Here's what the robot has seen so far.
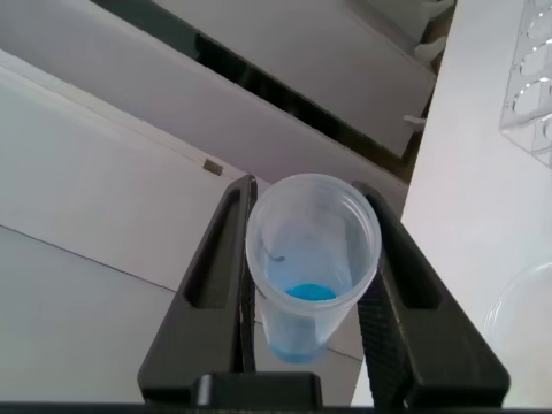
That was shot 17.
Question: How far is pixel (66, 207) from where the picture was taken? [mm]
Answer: 885

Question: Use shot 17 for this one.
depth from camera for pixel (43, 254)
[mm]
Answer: 944

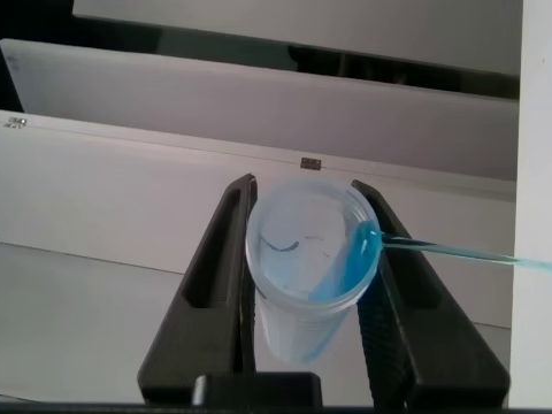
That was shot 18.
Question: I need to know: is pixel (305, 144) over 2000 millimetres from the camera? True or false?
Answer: false

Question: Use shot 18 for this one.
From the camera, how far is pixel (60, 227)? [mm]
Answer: 1075

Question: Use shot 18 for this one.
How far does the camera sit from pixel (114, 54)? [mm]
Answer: 990

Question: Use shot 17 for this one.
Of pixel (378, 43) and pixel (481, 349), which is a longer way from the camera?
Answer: pixel (378, 43)

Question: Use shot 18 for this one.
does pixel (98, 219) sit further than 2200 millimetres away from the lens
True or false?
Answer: false

